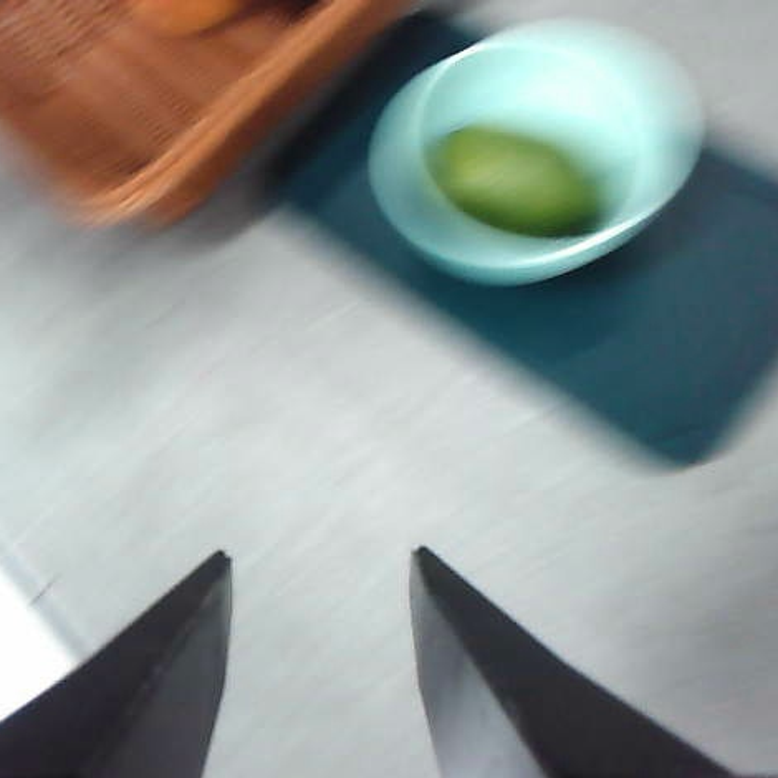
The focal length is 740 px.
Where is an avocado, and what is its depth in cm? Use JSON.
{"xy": [513, 179], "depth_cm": 33.3}
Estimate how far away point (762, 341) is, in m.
0.332
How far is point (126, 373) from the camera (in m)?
0.399
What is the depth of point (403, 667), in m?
0.319
